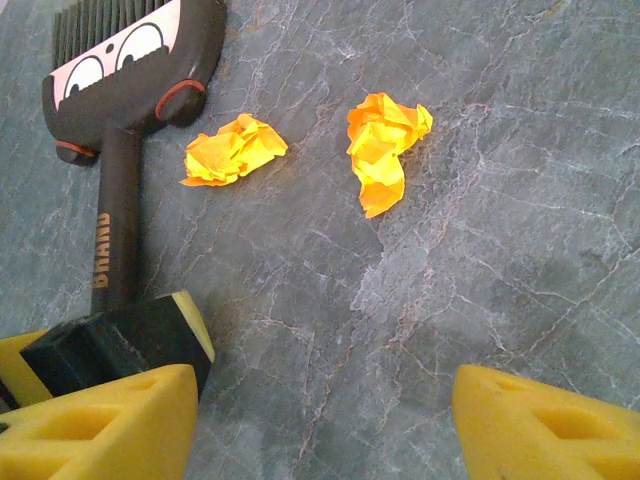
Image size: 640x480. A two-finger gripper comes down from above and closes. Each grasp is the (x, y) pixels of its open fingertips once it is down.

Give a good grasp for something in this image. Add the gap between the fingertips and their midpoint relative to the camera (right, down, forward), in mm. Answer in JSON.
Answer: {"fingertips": [[382, 87], [400, 202]], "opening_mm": 51, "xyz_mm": [28, -39, 160]}

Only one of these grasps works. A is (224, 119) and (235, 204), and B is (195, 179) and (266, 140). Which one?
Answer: A

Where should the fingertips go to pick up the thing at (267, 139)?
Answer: [[223, 121], [241, 199]]

